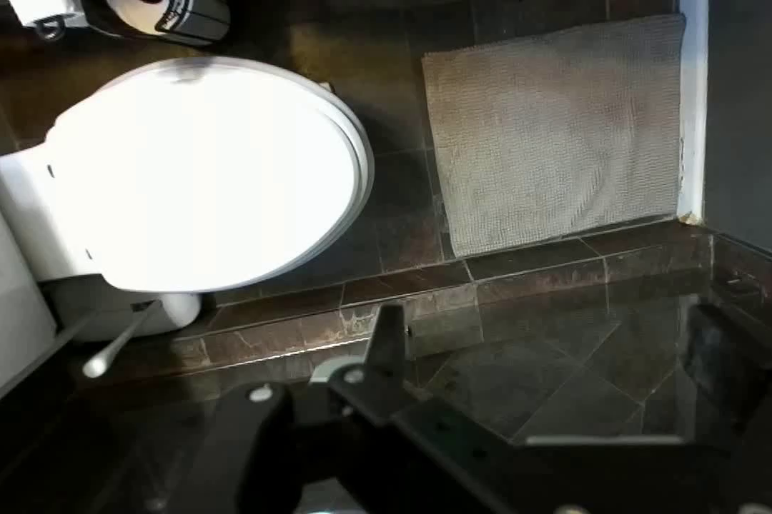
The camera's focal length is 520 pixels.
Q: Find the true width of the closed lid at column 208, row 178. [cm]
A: about 36.2 centimetres
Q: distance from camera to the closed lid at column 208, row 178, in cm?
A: about 81.2 centimetres
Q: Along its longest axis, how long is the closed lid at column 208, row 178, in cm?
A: about 51.4 centimetres
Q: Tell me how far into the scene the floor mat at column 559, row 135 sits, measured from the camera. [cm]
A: about 124.0 centimetres
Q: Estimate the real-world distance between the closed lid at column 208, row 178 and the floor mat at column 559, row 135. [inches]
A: about 30.8 inches
